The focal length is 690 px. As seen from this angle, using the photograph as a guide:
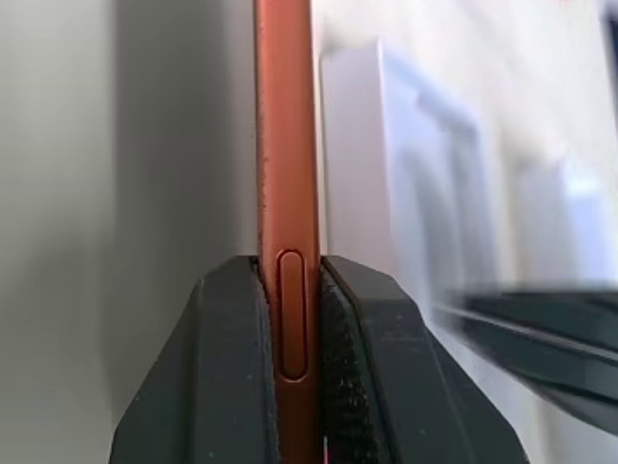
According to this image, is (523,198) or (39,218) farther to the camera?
(523,198)

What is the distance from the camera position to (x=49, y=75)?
0.404 feet

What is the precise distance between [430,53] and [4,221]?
0.248m

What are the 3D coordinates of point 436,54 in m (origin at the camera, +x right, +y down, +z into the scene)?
(0.058, -0.082, 0.323)

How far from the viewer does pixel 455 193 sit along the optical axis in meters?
0.296

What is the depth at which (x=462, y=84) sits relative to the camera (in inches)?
13.64

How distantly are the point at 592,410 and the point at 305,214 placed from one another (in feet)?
0.329

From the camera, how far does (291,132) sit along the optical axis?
9.2 cm

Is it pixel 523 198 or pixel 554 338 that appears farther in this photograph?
pixel 523 198

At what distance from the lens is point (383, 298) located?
8.1 cm

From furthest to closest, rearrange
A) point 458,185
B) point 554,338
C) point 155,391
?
point 458,185
point 554,338
point 155,391

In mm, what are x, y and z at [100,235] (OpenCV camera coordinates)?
(-39, 1, 125)

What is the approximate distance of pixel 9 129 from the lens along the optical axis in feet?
0.371

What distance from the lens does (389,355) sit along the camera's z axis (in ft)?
0.235

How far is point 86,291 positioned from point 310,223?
5.0 centimetres

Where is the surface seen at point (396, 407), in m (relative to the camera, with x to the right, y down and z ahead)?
(0.008, 0.016, 0.066)

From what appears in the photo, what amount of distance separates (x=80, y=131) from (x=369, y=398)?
0.278 ft

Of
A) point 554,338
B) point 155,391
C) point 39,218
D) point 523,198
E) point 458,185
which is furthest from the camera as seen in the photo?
point 523,198

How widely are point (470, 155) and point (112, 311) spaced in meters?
0.231

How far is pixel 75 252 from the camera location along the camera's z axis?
0.119 metres

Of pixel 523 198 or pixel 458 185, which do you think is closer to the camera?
pixel 458 185

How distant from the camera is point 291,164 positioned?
9.2cm

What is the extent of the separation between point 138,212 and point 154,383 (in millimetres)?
71
